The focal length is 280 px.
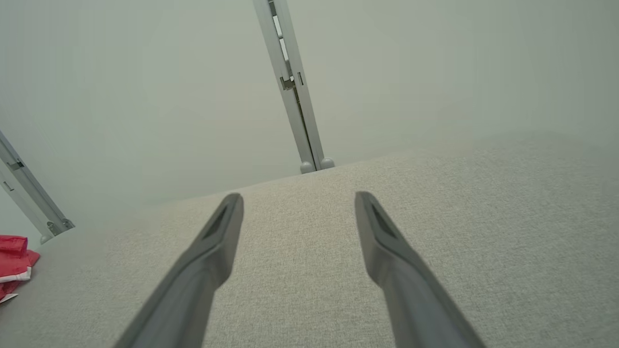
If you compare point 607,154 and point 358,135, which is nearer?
point 607,154

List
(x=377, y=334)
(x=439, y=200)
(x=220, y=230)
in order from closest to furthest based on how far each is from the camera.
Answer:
(x=220, y=230), (x=377, y=334), (x=439, y=200)

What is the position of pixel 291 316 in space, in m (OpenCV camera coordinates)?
(-0.017, 0.132, 0.258)

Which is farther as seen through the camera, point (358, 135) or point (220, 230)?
point (358, 135)

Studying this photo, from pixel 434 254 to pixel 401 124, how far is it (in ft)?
1.887

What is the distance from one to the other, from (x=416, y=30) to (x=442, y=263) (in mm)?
614

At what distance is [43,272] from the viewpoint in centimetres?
43.7

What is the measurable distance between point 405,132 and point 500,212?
1.724ft

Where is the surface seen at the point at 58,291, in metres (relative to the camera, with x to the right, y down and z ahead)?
(-0.365, 0.171, 0.374)

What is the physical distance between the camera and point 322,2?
0.677 meters

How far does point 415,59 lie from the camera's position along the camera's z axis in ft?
2.371

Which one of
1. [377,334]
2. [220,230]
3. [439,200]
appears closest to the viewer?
[220,230]

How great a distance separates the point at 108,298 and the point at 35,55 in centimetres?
83.8

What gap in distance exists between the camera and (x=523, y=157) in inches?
15.74

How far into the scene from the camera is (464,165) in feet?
1.351

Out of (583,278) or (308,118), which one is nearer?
(583,278)

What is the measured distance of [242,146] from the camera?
0.855 metres

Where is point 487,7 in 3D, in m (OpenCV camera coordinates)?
(0.404, -0.380, 0.666)

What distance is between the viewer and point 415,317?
0.221 feet

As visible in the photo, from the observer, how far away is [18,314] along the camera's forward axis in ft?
1.155

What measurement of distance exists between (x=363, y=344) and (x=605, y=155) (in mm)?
399

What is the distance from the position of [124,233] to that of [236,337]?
352 millimetres

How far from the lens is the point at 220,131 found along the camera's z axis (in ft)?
2.742
